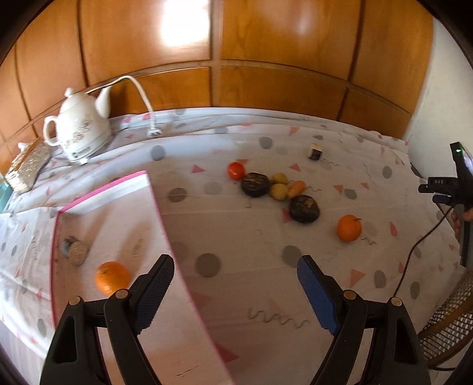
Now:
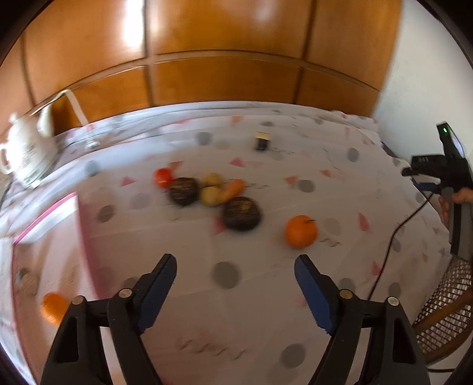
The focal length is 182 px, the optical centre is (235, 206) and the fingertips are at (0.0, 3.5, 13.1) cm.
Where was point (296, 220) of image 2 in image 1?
[346, 218]
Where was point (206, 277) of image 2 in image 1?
[276, 257]
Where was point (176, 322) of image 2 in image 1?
[248, 294]
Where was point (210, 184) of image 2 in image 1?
[277, 182]
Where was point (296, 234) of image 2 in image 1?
[346, 229]
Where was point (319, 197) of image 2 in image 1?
[360, 204]
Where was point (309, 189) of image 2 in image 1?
[353, 197]
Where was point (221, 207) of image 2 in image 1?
[288, 201]
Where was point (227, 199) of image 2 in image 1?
[293, 195]
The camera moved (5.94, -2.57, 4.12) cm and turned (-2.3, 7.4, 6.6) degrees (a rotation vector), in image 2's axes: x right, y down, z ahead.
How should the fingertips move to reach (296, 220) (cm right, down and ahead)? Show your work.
In image 1: (346, 218)
Lens distortion: too large to triangulate
Estimated depth ≈ 20.2 cm
Right of the camera ≈ 7.0 cm
Down from the camera ≈ 1.6 cm
Offset = (right, down, depth) - fingertips = (7.0, 1.6, 20.2) - (0.0, 3.5, 13.1) = (7.0, -1.9, 7.1) cm
Would closing now pinch that exact spot? no
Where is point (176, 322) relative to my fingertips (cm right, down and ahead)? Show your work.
In image 1: (248, 294)
Lens distortion: too large to triangulate
Estimated depth ≈ 14.6 cm
Right of the camera ≈ -5.8 cm
Down from the camera ≈ 11.4 cm
Offset = (right, down, depth) - fingertips = (-5.8, 11.4, 14.6) - (0.0, 3.5, 13.1) = (-5.8, 7.9, 1.5) cm
Would closing now pinch that exact spot? no
